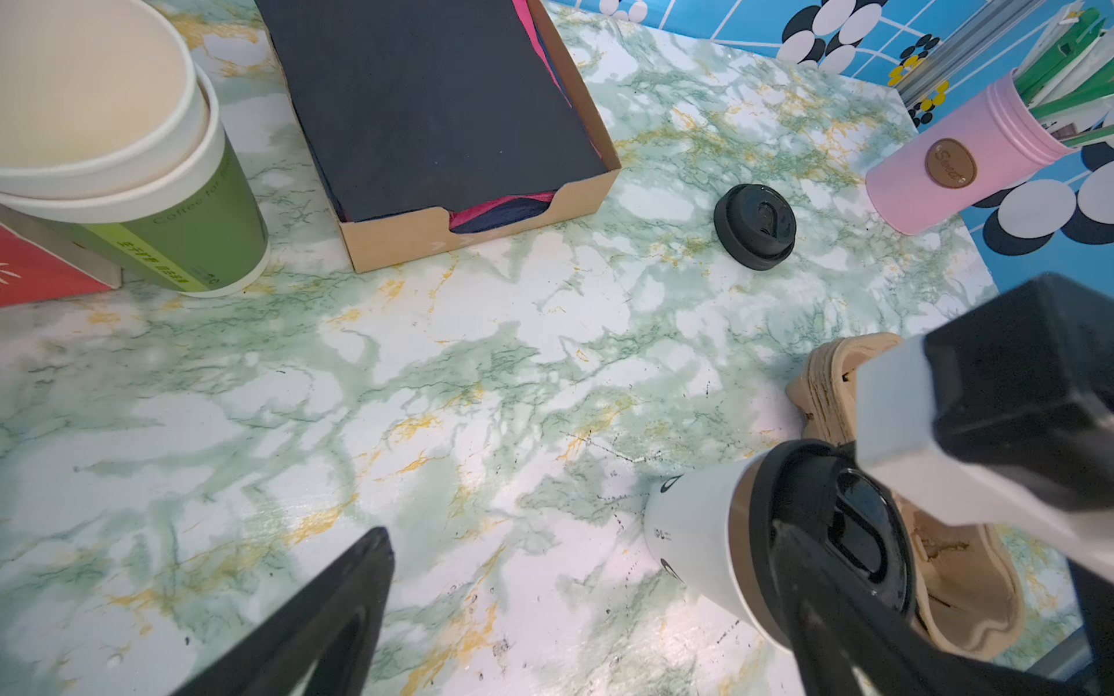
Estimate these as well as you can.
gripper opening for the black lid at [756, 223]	8.8 cm
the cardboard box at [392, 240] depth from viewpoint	25.6 cm
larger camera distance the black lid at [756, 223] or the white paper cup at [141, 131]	The black lid
